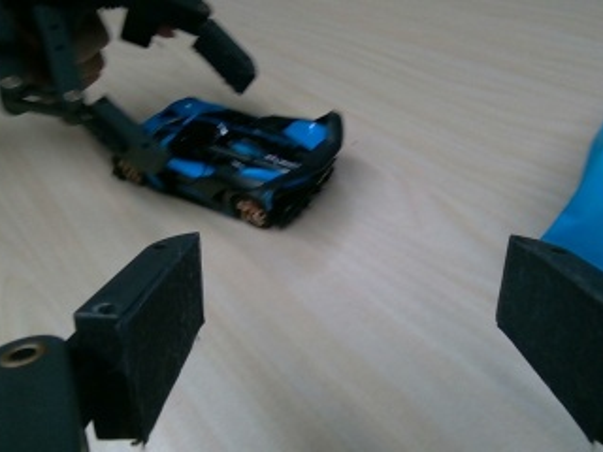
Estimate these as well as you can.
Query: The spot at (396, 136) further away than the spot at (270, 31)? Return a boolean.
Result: False
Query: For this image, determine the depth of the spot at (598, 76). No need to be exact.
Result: Approximately 28 centimeters.
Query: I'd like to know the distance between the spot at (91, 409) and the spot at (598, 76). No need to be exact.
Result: That's roughly 34 centimeters.
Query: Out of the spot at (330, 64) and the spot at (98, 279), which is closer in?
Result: The spot at (98, 279).
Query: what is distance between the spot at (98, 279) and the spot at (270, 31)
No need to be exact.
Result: roughly 30 centimeters
